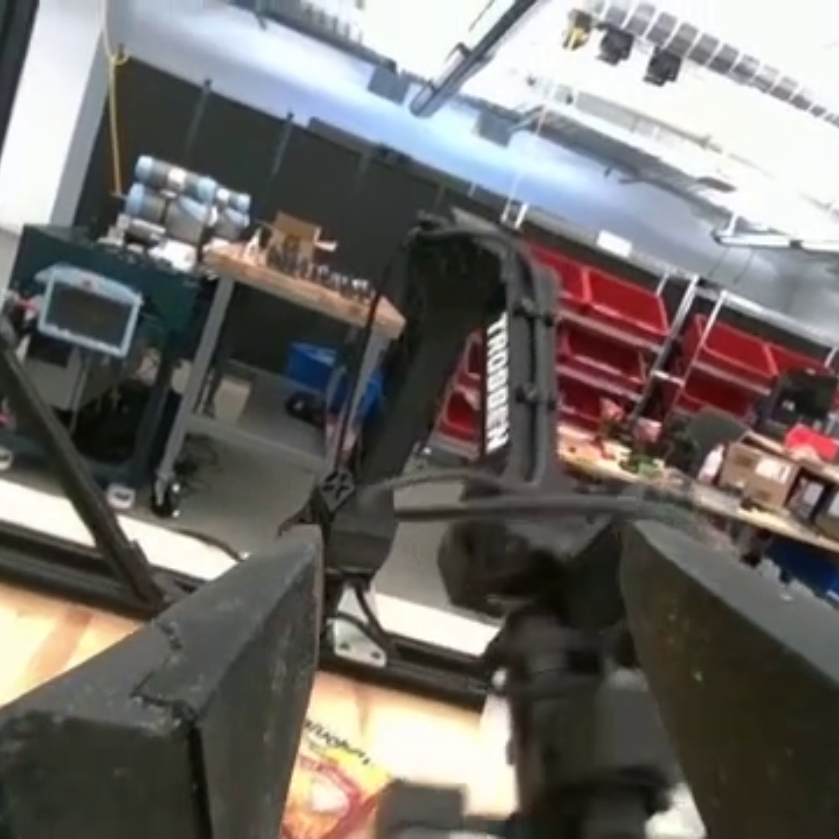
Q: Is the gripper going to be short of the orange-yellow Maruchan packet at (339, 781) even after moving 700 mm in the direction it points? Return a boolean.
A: False
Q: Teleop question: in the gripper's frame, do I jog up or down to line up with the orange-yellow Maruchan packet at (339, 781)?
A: down
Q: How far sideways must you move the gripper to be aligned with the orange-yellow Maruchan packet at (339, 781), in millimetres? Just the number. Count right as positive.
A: -49
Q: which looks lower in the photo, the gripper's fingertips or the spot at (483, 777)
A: The spot at (483, 777)
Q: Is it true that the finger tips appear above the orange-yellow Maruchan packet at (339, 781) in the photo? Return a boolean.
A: True
